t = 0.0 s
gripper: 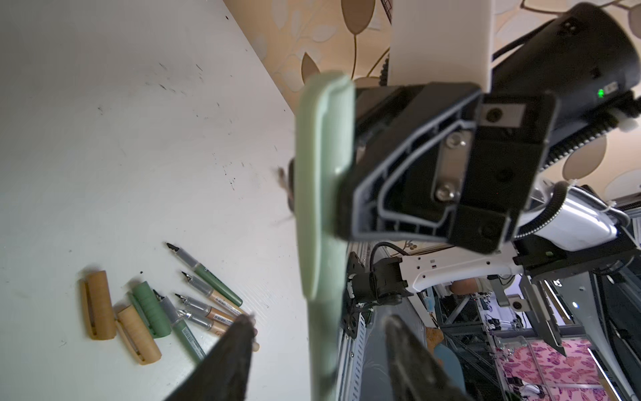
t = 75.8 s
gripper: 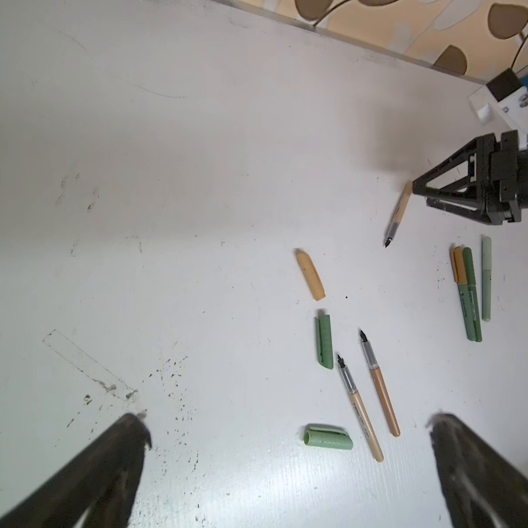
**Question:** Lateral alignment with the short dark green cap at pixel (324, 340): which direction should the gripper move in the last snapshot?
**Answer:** right

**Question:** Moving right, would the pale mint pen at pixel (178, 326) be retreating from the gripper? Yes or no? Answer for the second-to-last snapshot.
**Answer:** no

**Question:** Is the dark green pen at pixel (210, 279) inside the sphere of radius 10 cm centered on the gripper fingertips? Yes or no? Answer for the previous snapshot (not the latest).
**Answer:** no

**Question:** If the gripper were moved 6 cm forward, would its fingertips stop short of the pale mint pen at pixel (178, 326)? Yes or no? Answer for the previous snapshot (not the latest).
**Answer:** yes

